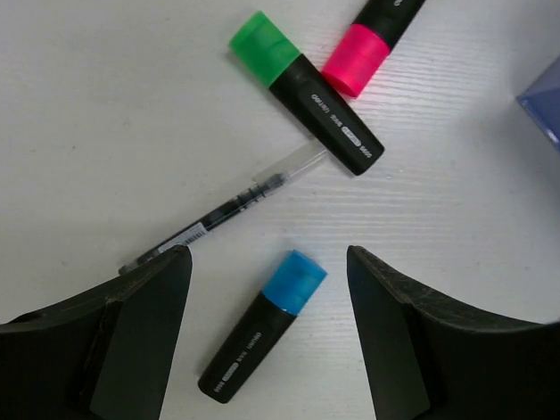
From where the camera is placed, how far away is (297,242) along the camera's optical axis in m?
0.215

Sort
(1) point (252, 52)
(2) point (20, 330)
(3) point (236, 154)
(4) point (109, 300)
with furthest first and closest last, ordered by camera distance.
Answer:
(3) point (236, 154), (1) point (252, 52), (4) point (109, 300), (2) point (20, 330)

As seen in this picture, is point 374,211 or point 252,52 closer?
point 252,52

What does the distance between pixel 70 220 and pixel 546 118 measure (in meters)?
0.292

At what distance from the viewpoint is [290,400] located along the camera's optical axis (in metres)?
0.226

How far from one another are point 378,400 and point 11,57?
0.246 meters

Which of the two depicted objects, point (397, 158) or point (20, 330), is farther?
point (397, 158)

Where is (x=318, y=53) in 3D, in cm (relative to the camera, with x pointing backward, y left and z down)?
(-20.4, -2.3, -9.1)

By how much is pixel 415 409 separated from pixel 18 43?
25.2cm

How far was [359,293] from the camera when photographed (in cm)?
12.4

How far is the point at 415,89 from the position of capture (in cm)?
21.0

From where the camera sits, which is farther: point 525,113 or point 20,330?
point 525,113

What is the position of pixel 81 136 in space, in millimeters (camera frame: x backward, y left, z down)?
(-200, 114, -42)

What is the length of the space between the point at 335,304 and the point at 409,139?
0.369ft

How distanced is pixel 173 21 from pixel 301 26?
0.073 m

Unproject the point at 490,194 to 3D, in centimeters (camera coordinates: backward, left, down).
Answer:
(-22.1, -13.5, -1.0)

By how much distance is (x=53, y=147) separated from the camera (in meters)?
0.200

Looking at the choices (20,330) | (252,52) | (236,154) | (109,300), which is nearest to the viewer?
(20,330)

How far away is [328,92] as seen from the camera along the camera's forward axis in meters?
0.193

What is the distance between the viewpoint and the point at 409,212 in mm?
218

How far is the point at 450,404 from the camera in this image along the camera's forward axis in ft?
0.207

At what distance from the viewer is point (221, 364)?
0.676ft

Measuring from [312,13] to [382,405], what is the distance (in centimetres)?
20.0
